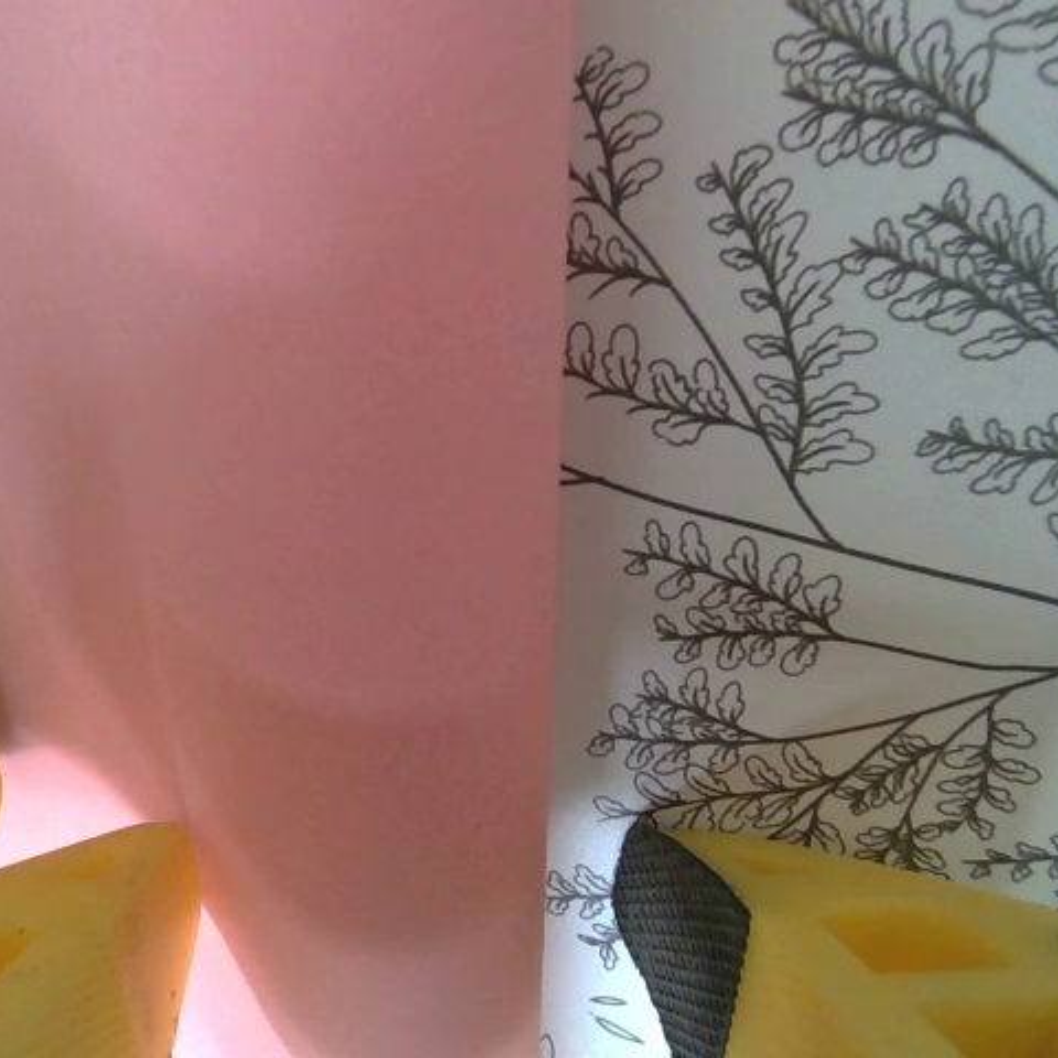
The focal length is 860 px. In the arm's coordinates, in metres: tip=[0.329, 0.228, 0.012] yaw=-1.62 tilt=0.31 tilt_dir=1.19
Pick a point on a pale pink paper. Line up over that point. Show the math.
Pale pink paper: at (186, 285)
Where the gripper would land: (431, 856)
Gap right in the image ≈ -0.021 m
Gap up in the image ≈ 0.060 m
Image right, in the arm's axes = (cos(yaw), sin(yaw)) = (cos(-1.62), sin(-1.62)) = (-0.049, -0.999)
Image up, in the arm's axes = (-sin(yaw), cos(yaw)) = (0.999, -0.049)
Move = gap right · image right + gap up · image up = -0.021 · (-0.049, -0.999) + 0.060 · (0.999, -0.049) = (0.061, 0.018) m
Goal = tip + move = (0.329, 0.228) + (0.061, 0.018) = (0.390, 0.246) m
Distance to move = √(0.061² + 0.018²) = 0.064 m
Lined up already (within 0.02 m)? 0.064 ≥ 0.02, so no
